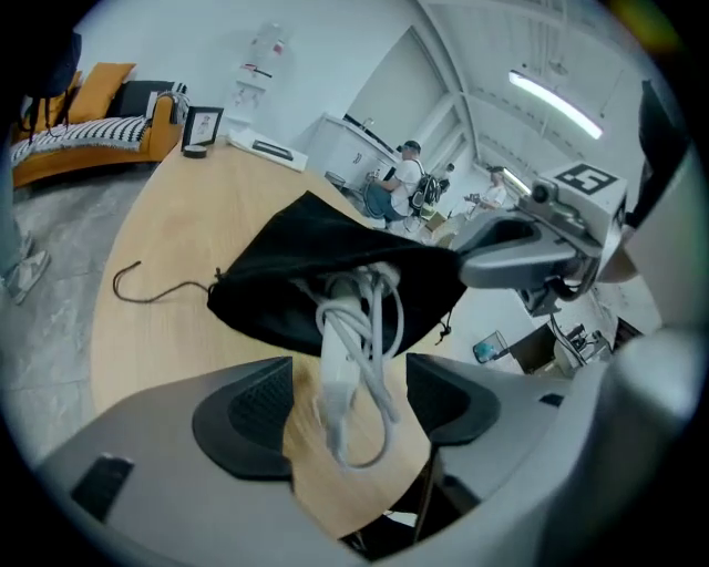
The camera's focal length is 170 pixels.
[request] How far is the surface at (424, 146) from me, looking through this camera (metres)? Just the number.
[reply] 2.665
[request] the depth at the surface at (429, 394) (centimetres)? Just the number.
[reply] 6.2
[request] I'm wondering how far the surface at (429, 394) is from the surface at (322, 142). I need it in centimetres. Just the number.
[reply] 202.6
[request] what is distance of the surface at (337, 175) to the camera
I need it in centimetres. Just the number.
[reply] 160.4
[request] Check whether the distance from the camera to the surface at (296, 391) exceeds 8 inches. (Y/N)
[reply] N.
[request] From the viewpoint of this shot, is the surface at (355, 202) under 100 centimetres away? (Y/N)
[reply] N.
